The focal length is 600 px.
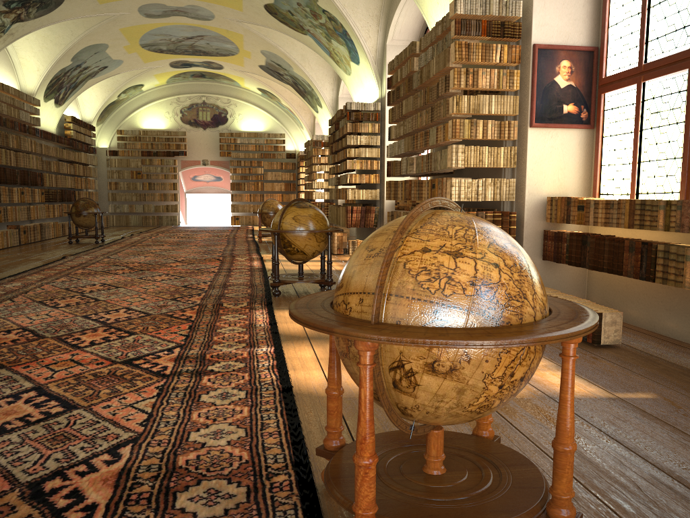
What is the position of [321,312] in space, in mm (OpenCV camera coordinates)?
(-95, 166, 2377)

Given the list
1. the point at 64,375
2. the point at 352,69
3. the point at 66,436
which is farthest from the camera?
the point at 352,69

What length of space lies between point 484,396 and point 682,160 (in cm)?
496

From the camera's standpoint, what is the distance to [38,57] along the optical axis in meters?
20.3

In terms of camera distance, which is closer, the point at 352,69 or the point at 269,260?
the point at 269,260

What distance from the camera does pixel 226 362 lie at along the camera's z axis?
5164 mm

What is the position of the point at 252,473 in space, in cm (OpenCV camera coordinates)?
(-48, 104, 307)

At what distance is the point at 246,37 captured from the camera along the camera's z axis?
21394mm

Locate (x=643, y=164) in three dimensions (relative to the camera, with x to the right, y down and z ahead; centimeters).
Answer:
(332, -118, 665)

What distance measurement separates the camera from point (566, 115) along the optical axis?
24.6 feet

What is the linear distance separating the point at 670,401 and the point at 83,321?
5.93 metres

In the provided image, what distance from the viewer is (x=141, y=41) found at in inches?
890

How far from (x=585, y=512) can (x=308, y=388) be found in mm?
2261

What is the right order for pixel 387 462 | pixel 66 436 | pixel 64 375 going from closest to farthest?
pixel 387 462, pixel 66 436, pixel 64 375

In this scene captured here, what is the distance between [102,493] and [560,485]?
209 centimetres

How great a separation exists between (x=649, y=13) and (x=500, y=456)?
5834 millimetres

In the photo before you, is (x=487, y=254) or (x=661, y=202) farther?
(x=661, y=202)

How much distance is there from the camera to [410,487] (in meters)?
2.50

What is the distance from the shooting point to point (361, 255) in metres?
2.40

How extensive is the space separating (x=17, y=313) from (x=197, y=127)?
84.0ft

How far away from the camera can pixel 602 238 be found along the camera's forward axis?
6.35 m

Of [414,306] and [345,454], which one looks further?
[345,454]

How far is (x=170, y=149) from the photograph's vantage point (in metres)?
30.6
